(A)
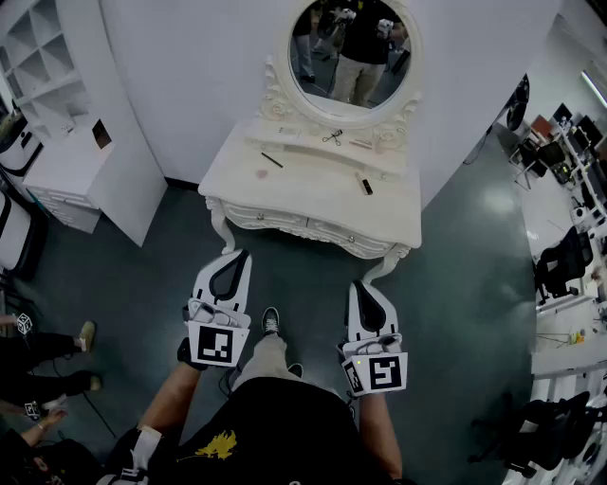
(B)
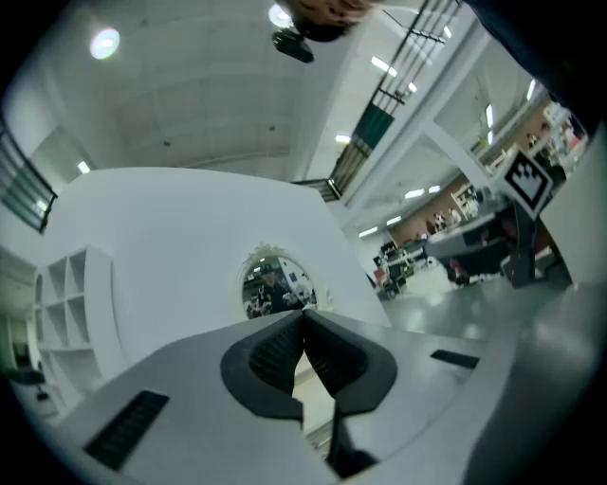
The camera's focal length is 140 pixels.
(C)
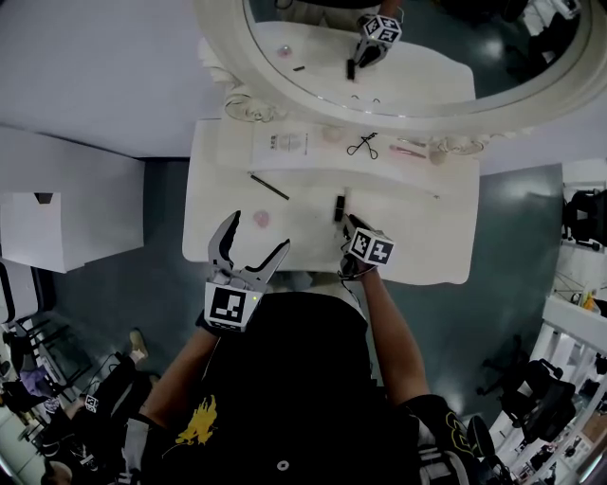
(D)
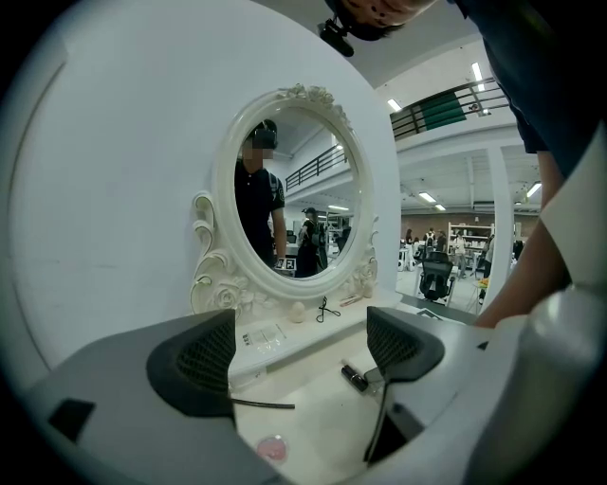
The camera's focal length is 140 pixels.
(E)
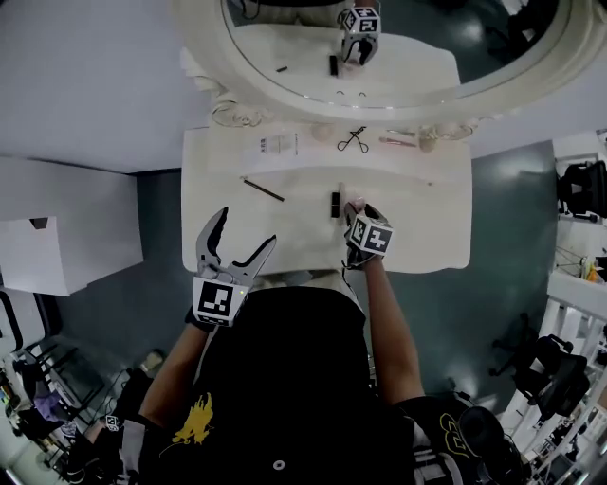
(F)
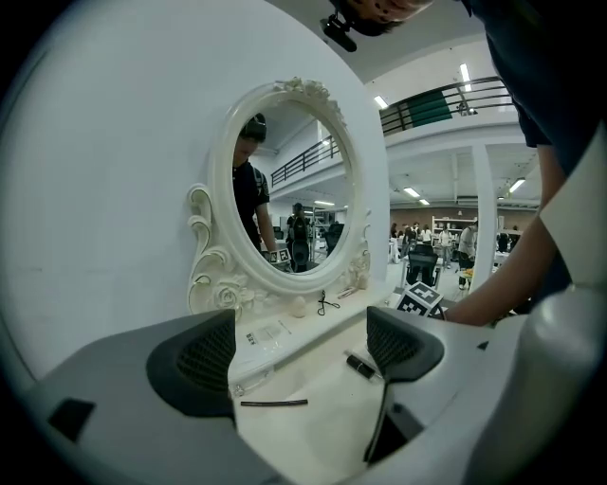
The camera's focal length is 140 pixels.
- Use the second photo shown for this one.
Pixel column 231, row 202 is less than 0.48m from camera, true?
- No
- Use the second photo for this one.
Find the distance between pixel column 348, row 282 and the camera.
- About 1.075m from the camera.
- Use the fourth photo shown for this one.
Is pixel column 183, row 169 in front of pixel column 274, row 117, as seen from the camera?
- Yes
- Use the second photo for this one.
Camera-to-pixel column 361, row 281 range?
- Roughly 1.116m from the viewpoint.
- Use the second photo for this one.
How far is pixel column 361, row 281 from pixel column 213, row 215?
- Looks like 1.322m.
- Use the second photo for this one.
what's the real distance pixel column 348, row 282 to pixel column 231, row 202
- Close to 1.162m.
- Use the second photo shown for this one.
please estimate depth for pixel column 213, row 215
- I'd estimate 1.026m.
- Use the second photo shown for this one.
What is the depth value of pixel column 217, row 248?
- It's about 0.929m away.
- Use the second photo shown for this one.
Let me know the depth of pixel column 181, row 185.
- Roughly 1.063m.
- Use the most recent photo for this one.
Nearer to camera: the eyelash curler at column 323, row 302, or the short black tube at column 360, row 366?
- The short black tube, it seems.
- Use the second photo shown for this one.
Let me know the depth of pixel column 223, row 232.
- The camera is 0.992m from pixel column 223, row 232.
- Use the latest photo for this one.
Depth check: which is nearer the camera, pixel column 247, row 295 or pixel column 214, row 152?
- Going with pixel column 214, row 152.
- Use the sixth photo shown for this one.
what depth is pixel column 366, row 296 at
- Depth: 0.474m.
